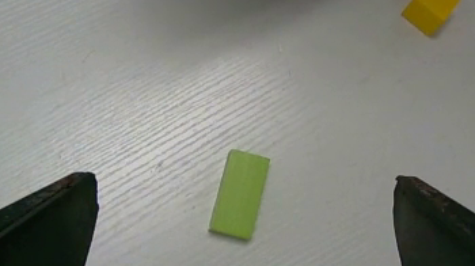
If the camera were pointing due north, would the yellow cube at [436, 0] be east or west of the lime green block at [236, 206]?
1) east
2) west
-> 1) east
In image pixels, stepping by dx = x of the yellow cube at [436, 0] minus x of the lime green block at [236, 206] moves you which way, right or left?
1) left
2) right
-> 2) right
